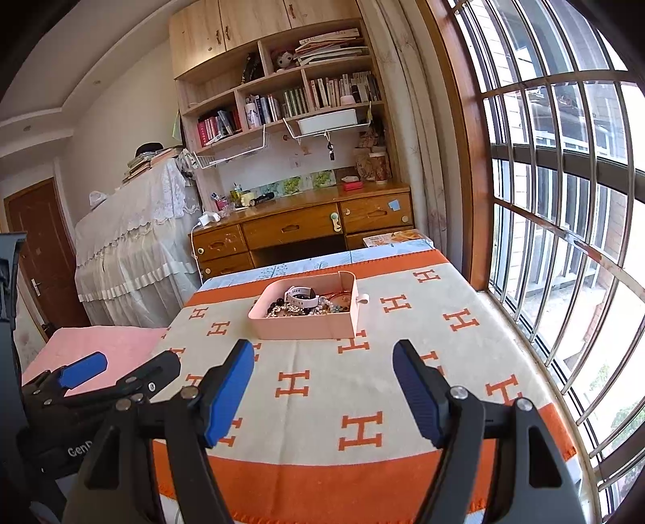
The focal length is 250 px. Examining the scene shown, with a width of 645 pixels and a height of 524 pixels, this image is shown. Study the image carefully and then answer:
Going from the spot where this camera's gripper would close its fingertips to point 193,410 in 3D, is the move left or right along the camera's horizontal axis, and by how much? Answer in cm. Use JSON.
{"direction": "left", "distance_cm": 4.6}

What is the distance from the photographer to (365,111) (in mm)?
1106

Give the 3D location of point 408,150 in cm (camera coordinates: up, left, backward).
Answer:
(55.9, -37.3, -93.2)

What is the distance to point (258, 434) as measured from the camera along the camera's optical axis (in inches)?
9.67

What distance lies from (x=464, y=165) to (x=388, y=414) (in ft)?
2.869

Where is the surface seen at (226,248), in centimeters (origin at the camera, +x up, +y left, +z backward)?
(15.8, 51.5, -123.9)

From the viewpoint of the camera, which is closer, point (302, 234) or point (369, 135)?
point (302, 234)

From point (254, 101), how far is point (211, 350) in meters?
1.428

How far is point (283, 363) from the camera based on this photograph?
350 mm

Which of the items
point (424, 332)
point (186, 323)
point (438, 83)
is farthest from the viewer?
point (438, 83)

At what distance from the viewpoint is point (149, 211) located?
47.72 inches

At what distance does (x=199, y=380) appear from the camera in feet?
1.119

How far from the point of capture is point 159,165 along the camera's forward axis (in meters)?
1.188

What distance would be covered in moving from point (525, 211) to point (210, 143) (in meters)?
1.637

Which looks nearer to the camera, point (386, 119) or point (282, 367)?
point (282, 367)

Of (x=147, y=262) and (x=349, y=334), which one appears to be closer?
(x=349, y=334)

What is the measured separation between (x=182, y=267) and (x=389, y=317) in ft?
4.261

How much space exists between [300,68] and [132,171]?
134.4cm

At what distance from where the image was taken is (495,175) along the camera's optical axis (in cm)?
68.0

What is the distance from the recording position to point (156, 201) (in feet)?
3.962

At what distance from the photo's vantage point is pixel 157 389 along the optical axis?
0.105 m

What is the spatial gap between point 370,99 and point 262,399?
1.450 m

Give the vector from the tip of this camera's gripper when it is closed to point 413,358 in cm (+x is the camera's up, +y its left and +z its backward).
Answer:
(0.2, -3.7, 3.3)

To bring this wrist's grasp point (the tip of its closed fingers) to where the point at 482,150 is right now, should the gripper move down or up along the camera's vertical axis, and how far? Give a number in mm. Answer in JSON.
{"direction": "up", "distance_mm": 491}

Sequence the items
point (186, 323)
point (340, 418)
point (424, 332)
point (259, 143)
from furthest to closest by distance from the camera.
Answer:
point (259, 143)
point (186, 323)
point (424, 332)
point (340, 418)

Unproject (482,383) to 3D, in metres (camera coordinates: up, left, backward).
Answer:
(-0.128, -0.191, -0.232)

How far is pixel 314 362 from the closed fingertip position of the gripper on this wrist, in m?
0.227
